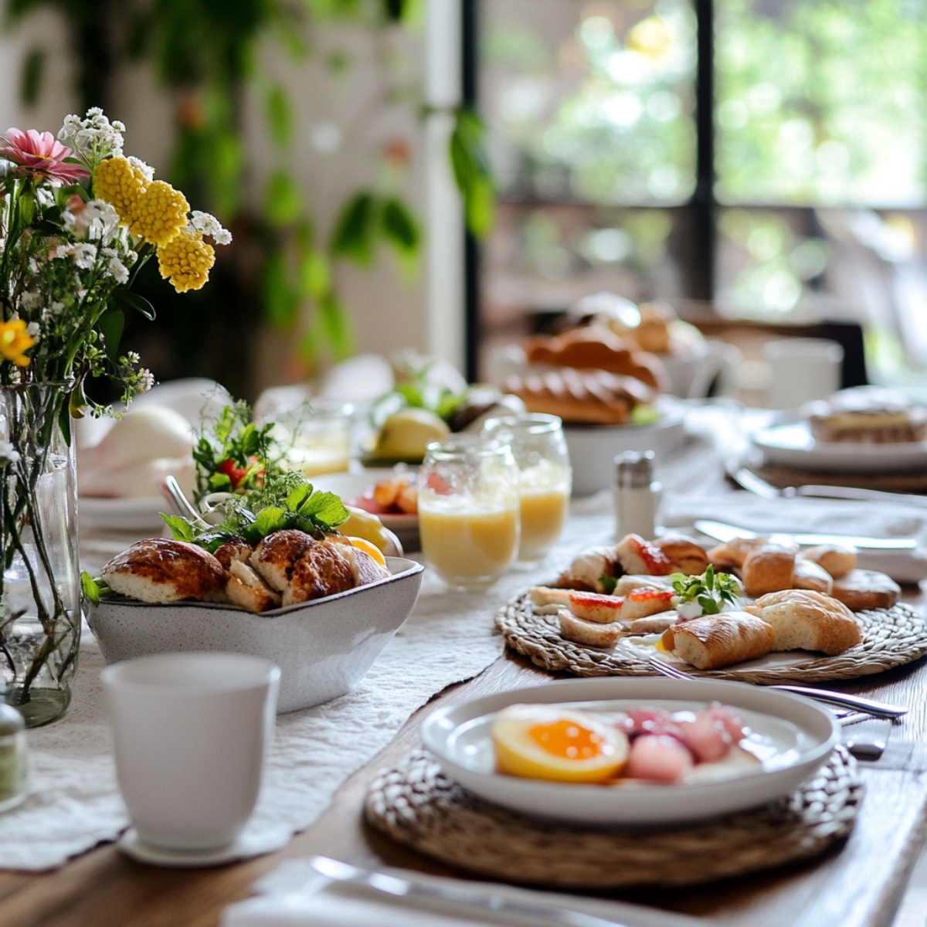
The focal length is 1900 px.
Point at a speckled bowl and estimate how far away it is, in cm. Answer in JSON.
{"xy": [273, 635], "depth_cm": 112.9}
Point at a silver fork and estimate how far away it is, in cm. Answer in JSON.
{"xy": [811, 694], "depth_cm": 116.3}
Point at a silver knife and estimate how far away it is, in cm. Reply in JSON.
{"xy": [803, 538], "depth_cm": 150.2}
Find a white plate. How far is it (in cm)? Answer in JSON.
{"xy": [636, 800], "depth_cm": 94.4}
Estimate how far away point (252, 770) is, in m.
0.972
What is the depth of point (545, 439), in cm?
159.1
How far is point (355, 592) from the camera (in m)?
1.149
